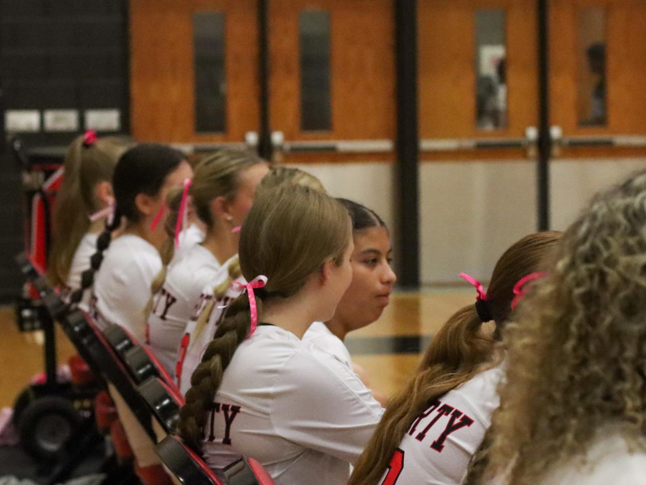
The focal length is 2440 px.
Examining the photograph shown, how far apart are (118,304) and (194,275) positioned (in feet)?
3.35

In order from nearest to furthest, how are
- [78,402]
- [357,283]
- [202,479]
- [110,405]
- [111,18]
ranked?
1. [202,479]
2. [357,283]
3. [110,405]
4. [78,402]
5. [111,18]

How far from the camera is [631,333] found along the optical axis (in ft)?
6.88

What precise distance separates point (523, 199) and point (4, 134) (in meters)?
3.68

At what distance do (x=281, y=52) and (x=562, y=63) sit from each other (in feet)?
6.56

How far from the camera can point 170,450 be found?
3201mm

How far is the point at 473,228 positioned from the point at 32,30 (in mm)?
3389

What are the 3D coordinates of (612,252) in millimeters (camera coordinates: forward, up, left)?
(2137, -9, -253)

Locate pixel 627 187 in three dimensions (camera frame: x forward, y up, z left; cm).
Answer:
(225, 5, -28)

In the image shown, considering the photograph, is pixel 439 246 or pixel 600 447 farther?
pixel 439 246

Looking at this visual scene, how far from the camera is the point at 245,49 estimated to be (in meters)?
16.7

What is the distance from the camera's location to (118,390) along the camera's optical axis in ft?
16.6

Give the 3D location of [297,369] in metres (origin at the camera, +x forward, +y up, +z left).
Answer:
(3.94, -0.21, 0.04)

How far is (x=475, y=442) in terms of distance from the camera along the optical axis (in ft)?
10.1

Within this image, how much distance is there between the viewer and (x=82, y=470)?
8811 mm

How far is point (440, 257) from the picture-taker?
56.2 ft

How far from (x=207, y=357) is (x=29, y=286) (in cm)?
699

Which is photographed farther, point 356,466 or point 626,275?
point 356,466

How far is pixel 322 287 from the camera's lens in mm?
4177

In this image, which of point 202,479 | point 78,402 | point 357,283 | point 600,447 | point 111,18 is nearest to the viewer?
point 600,447

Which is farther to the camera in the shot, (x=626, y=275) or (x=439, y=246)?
(x=439, y=246)

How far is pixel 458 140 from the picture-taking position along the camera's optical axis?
55.8ft

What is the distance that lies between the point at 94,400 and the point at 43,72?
26.1 feet
